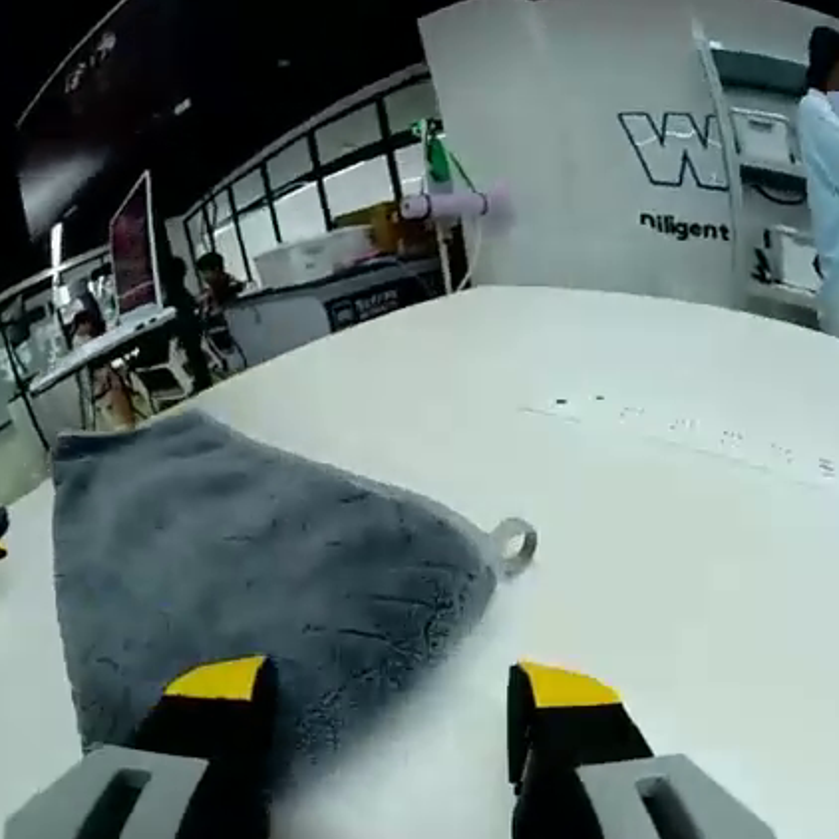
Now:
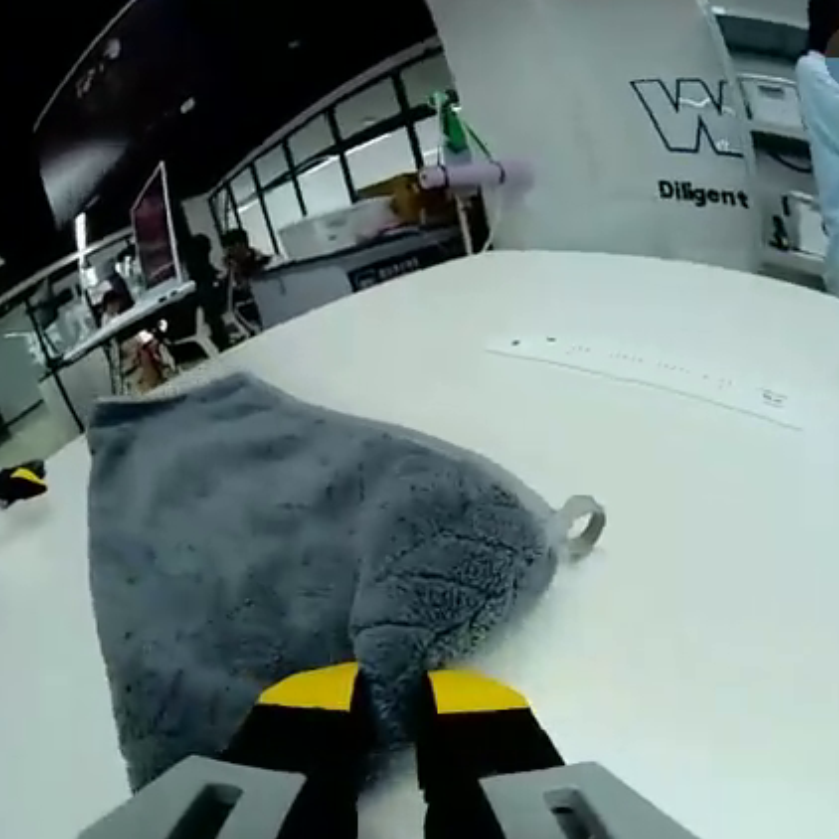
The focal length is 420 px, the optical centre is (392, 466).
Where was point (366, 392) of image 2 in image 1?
[396, 457]
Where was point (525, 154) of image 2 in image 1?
[508, 184]
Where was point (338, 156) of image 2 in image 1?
[316, 182]
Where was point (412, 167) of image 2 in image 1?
[391, 196]
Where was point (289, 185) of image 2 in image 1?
[265, 211]
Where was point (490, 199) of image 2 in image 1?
[470, 231]
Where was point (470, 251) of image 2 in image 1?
[448, 285]
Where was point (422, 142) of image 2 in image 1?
[402, 170]
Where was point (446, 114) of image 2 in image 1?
[430, 141]
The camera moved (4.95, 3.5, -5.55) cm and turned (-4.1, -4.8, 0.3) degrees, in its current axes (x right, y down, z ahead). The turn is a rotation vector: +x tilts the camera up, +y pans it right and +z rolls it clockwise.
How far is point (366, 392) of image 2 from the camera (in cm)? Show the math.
Same point in image 1: (396, 457)
Lens distortion: small
With the camera's turn undone = (396, 457) rotated by (4.1, 4.8, -0.3) degrees = (431, 427)
Parallax in x = 431 - 366 = 65 px
Pixels from centre = 431 - 392 = 39 px
Depth = (focal length × move right - pixels from centre × move ahead) / parallax = (420 × 4.95 - 39 × (-5.55)) / 65 = (2079 - (-216.45)) / 65 = 2295.45 / 65 = 35.3 cm
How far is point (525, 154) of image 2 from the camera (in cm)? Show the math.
Same point in image 1: (508, 184)
Lens distortion: too large to triangulate
Depth ≈ 181.6 cm
